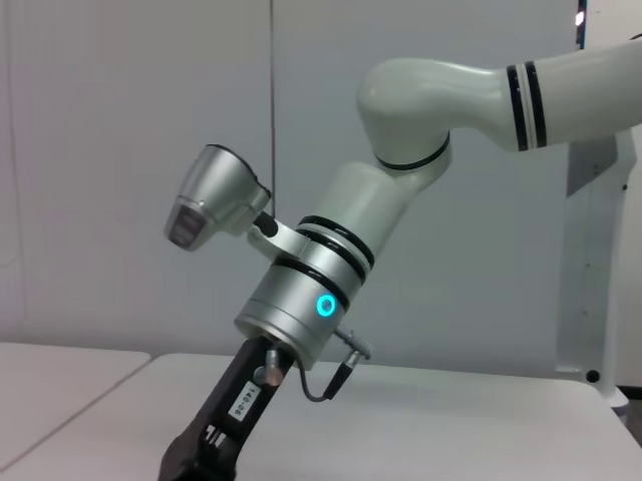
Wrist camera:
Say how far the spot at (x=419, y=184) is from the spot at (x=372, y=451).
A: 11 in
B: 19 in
A

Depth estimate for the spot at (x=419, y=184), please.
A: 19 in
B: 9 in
A

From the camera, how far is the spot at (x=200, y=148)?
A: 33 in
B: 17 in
A

